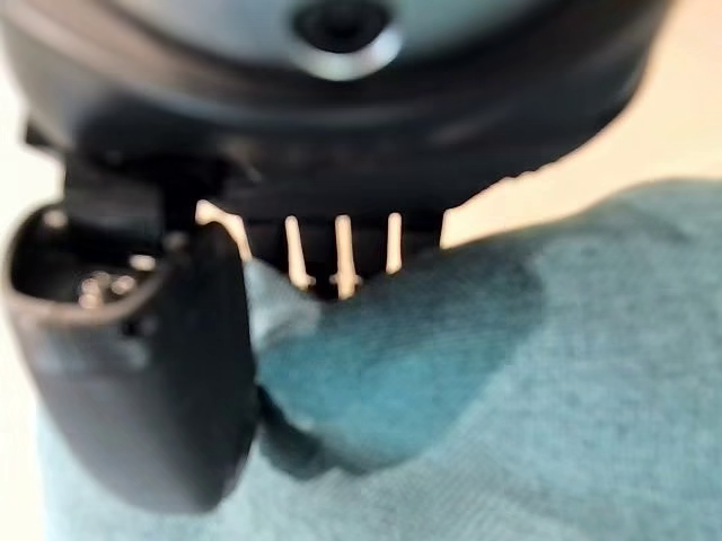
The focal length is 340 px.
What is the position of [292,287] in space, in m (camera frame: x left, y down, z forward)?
(0.021, 0.002, 0.106)

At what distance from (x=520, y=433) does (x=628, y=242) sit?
51mm

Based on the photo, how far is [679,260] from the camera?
0.248ft

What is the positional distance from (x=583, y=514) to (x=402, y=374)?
4.7 centimetres

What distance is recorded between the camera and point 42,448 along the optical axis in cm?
9.3

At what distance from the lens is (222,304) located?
2.67 inches

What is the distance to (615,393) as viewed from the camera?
7.1cm

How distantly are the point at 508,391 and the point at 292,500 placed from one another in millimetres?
61

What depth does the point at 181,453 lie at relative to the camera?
0.067 metres

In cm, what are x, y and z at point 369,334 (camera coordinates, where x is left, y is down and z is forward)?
(-0.3, 1.3, 8.6)

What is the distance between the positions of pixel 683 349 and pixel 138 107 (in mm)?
109

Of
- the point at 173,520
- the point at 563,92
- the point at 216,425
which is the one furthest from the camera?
the point at 173,520

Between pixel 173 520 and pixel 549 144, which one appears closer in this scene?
pixel 549 144

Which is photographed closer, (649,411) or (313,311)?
(649,411)

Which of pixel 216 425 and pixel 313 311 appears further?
pixel 313 311

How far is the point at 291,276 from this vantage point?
0.395 feet

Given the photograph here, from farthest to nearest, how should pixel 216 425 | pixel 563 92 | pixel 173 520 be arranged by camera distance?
pixel 173 520
pixel 216 425
pixel 563 92

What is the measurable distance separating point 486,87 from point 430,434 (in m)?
0.072

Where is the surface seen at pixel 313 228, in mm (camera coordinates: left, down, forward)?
(15, -18, 113)

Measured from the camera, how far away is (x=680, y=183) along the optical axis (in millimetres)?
87

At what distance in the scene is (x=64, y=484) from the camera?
9.0 cm

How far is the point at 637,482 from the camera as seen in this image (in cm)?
6.7
